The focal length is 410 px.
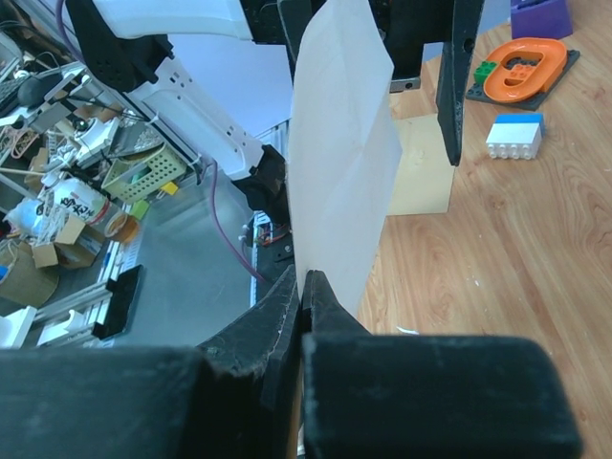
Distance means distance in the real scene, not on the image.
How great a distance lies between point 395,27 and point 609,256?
1.184ft

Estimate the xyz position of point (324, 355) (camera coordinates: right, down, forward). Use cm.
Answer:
(0.2, 1.0, 3.4)

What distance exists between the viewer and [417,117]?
74.1cm

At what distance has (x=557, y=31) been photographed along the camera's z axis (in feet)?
2.163

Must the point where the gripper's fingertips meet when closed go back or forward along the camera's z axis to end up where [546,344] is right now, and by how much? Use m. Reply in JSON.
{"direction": "forward", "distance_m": 0.278}

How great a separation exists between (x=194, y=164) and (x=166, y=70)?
518mm

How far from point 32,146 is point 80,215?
3837 millimetres

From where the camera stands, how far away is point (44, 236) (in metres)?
2.833

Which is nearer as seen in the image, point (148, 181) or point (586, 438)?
point (586, 438)

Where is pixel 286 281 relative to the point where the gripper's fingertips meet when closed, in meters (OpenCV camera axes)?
(-0.006, -0.001, -0.020)

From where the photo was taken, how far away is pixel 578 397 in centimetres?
38.8

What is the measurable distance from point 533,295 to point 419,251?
0.525ft

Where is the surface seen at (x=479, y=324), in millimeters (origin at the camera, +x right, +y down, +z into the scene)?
(206, 113, 477)

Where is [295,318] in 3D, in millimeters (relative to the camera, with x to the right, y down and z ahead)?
(-2, 21, 99)

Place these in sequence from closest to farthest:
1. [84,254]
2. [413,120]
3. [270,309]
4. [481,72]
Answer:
[270,309] → [481,72] → [413,120] → [84,254]

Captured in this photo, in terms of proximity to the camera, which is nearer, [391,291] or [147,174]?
[391,291]

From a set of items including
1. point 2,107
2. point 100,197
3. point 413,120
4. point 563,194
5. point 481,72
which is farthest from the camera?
point 100,197

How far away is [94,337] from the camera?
0.854 metres

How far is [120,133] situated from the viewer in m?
1.145

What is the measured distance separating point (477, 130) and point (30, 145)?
4525 mm

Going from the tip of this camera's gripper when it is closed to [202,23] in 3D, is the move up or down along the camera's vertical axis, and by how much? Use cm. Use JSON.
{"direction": "up", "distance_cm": 22.7}

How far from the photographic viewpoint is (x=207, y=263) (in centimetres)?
81.6

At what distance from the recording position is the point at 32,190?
390.5 cm

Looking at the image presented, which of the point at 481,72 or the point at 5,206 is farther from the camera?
the point at 5,206

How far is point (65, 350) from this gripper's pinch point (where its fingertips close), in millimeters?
117

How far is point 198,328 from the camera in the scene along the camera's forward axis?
72.5 centimetres

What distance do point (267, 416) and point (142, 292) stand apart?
89.3 centimetres
